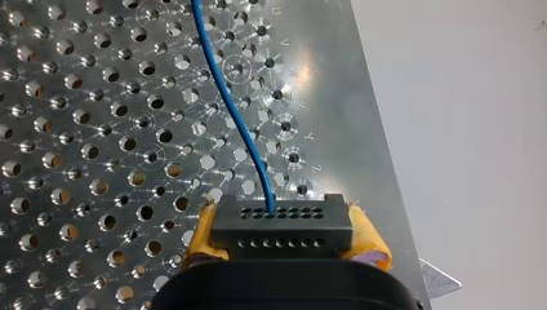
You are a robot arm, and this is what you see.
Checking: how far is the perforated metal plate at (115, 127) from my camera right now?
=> 8.6 inches.
